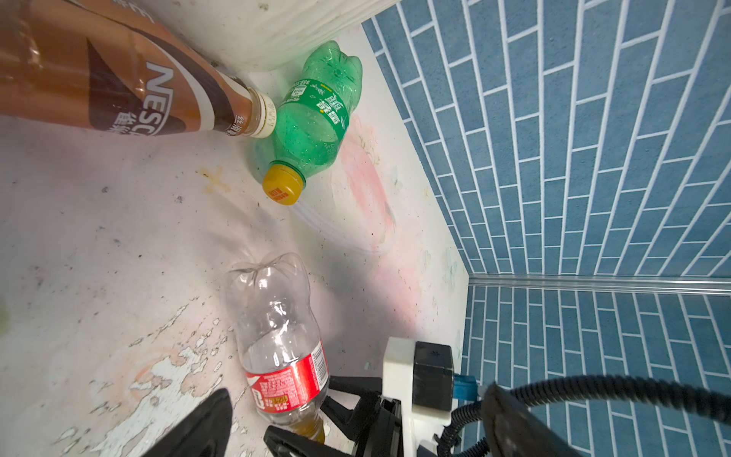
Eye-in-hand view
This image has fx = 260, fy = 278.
> If a fog effect that thickens with distance were added to this image, which of the brown coffee bottle at pixel [118, 86] or the green bottle at pixel [316, 119] would stay more clearly visible?
the brown coffee bottle
> In a photo editor, should I drag the brown coffee bottle at pixel [118, 86] right or left to bring it horizontally closer to the green bottle at pixel [316, 119]?
right
> A person stands in front of the camera, facing it. Which of their hands, right or left, is nearer to the brown coffee bottle at pixel [118, 86]?
right
